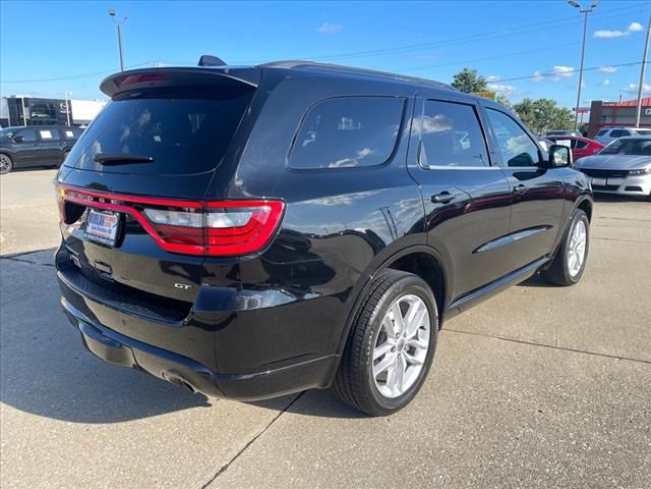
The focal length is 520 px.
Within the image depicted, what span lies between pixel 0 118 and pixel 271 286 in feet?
169

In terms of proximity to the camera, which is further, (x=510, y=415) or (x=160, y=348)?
(x=510, y=415)

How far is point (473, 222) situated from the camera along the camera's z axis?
336 centimetres

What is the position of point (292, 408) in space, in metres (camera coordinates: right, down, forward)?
(-0.19, 0.96, 3.05)

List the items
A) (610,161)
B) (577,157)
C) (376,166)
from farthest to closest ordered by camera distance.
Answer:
1. (577,157)
2. (610,161)
3. (376,166)

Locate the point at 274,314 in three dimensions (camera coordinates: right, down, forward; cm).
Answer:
(-21, 29, 217)

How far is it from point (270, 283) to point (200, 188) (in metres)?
0.48

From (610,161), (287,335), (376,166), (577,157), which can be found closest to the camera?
(287,335)

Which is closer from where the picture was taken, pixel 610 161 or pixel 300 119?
pixel 300 119

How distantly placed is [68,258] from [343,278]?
1.70 m

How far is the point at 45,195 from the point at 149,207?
12239 millimetres

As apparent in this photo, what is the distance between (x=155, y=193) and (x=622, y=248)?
6.72 meters

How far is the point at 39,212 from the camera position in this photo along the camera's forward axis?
9.99 m

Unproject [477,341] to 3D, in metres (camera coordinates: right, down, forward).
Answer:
(1.13, 0.72, 3.89)

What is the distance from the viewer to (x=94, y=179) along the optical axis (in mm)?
2584

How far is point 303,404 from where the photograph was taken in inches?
121

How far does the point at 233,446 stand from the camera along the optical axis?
8.81ft

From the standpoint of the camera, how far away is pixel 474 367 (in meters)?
3.48

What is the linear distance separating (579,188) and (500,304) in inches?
53.3

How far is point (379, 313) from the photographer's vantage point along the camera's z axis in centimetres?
263

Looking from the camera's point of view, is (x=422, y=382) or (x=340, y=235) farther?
(x=422, y=382)

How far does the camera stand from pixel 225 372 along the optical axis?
7.22 feet

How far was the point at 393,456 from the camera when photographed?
256 centimetres
